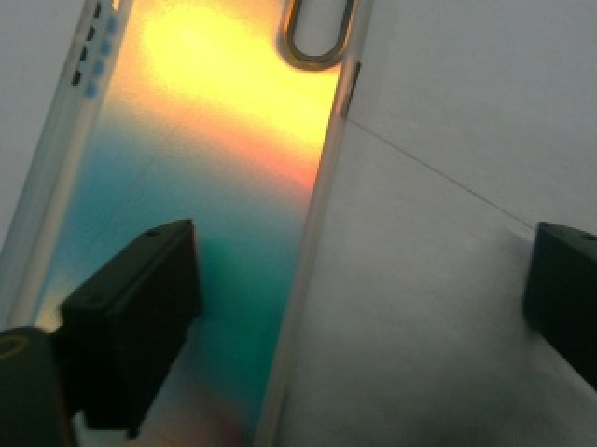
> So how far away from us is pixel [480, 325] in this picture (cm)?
9.7 cm
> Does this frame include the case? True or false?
True
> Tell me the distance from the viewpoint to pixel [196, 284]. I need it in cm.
9.2 cm
